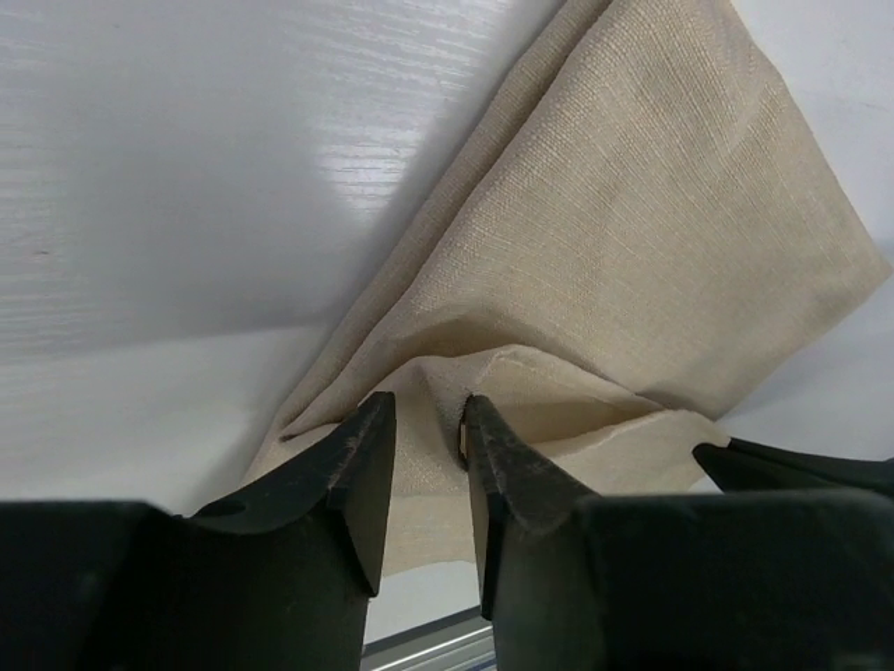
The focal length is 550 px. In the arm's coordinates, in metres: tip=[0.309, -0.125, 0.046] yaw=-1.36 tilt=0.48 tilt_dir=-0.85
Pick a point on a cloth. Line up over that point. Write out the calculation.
Cloth: at (640, 231)
Where the gripper would land: (402, 358)
Error right in the picture ≈ 0.089 m
Error up in the picture ≈ 0.021 m
Picture right, in the arm's axes = (cos(yaw), sin(yaw)) = (cos(-1.36), sin(-1.36)) = (0.209, -0.978)
Picture up, in the arm's axes = (-sin(yaw), cos(yaw)) = (0.978, 0.209)
Move = error right · picture right + error up · picture up = 0.089 · (0.209, -0.978) + 0.021 · (0.978, 0.209) = (0.039, -0.083) m
New position = tip + move = (0.309, -0.125) + (0.039, -0.083) = (0.348, -0.208) m
Length of the move = √(0.039² + (-0.083)²) = 0.092 m
Lined up before moving (within 0.02 m)? 0.092 ≥ 0.02, so no
